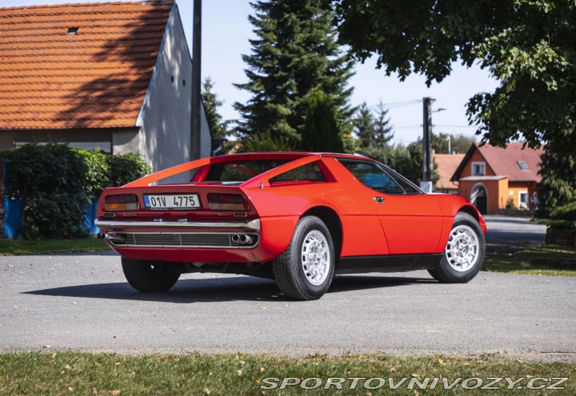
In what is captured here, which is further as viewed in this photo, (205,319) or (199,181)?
(199,181)

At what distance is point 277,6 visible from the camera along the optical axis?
5381 centimetres

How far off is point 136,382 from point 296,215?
3903 mm

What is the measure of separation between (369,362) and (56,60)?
2457 centimetres

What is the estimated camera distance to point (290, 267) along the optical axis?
8445 mm

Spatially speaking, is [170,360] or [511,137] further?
[511,137]

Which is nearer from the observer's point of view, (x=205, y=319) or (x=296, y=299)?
(x=205, y=319)

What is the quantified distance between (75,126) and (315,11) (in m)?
31.0

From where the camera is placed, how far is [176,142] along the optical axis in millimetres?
29656

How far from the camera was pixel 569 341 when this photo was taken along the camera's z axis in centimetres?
642

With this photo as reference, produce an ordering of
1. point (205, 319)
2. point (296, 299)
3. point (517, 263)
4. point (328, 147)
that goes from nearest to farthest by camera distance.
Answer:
point (205, 319), point (296, 299), point (517, 263), point (328, 147)

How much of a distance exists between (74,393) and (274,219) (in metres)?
3.94

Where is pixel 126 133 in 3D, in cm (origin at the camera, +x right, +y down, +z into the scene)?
(-463, -185, 2558)

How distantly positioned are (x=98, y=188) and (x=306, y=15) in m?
34.8

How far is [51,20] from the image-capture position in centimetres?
3006

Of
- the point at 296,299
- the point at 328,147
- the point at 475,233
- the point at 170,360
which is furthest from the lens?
the point at 328,147

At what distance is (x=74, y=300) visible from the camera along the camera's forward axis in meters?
8.72

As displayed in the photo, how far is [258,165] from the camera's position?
32.2 feet

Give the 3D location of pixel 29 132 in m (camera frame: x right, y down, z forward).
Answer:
(-7.62, -1.94, 26.23)

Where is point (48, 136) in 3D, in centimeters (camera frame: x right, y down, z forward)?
(-693, -179, 2580)

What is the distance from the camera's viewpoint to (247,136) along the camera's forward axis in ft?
180

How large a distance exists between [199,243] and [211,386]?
12.4ft

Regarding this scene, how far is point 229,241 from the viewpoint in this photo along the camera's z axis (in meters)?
8.33
